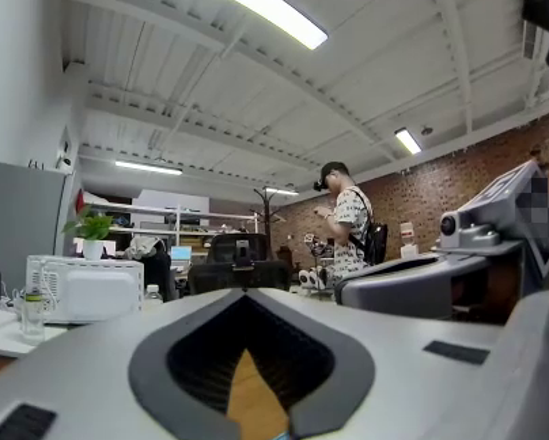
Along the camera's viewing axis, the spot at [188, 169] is 3.76 m out.
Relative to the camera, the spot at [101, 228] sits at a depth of 0.68 m.
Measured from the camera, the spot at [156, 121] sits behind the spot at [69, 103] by 1.09 m.
